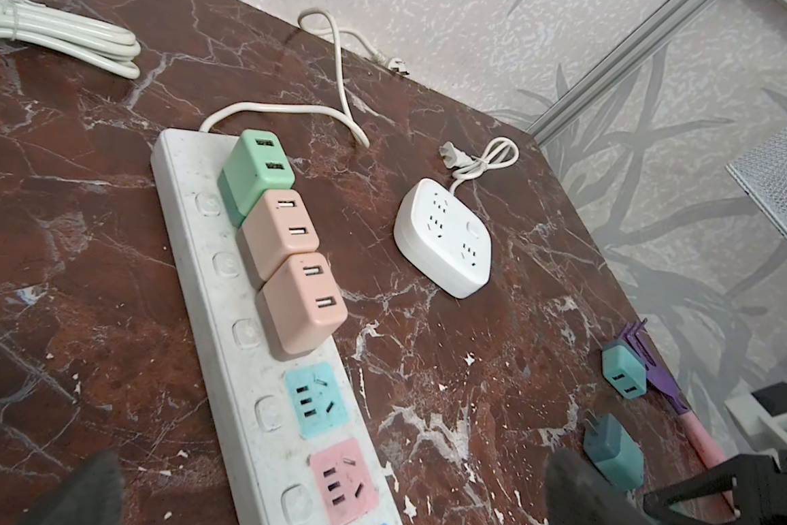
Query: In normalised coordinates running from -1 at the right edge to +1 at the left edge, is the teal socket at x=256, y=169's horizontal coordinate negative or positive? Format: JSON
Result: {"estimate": "positive"}
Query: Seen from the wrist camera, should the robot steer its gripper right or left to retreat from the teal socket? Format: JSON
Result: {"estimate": "right"}
